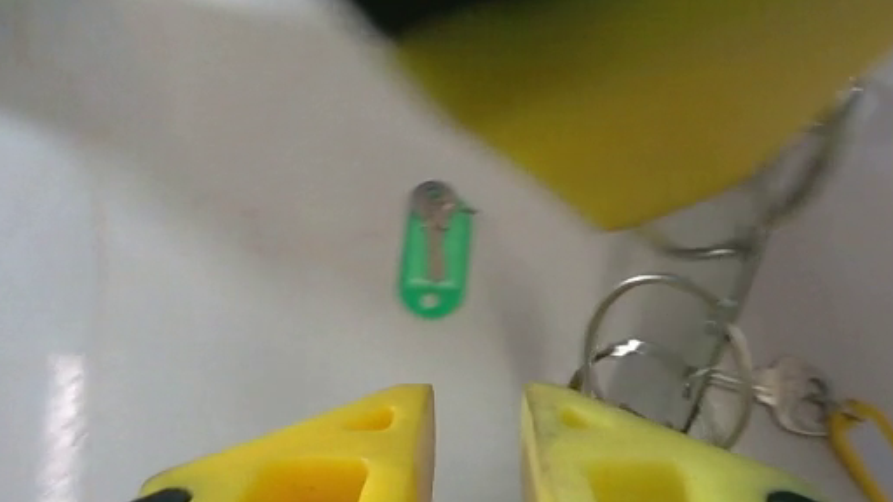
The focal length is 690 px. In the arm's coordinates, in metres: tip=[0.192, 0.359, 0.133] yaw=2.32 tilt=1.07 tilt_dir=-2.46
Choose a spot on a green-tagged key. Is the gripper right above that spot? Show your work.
Green-tagged key: pixel (433, 255)
Going straight down, the gripper lands at: (479, 419)
Gap right in the picture ≈ -0.001 m
Gap up in the picture ≈ 0.087 m
Picture right, in the arm's axes = (cos(yaw), sin(yaw)) = (cos(2.32), sin(2.32)) = (-0.681, 0.732)
Picture up, in the arm's axes = (-sin(yaw), cos(yaw)) = (-0.732, -0.681)
Move = gap right × picture right + gap up × picture up = -0.001 × (-0.681, 0.732) + 0.087 × (-0.732, -0.681) = (-0.063, -0.060) m
New position = tip + move = (0.192, 0.359) + (-0.063, -0.060) = (0.129, 0.299) m
Length of the move = √((-0.063)² + (-0.060)²) = 0.087 m
Lined up (within 0.02 m)? 0.087 ≥ 0.02, so no
